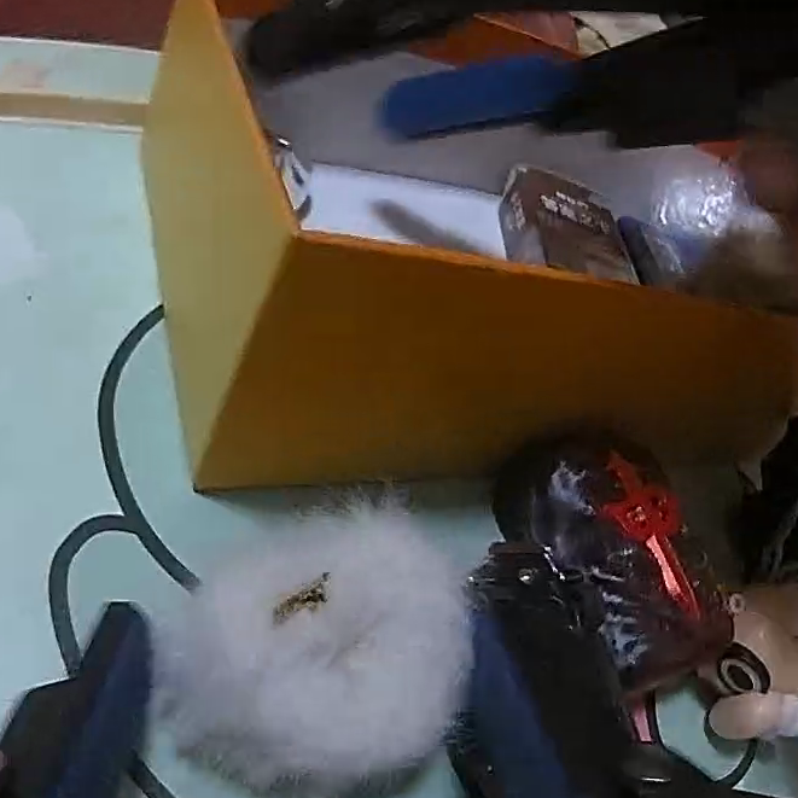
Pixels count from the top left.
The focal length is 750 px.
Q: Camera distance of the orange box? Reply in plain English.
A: The picture puts the orange box at a depth of 126mm.
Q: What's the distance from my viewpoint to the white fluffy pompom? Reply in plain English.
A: From the viewpoint of this photo, the white fluffy pompom is 116mm away.
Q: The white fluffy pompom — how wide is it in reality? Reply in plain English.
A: The width across the white fluffy pompom works out to 55mm.
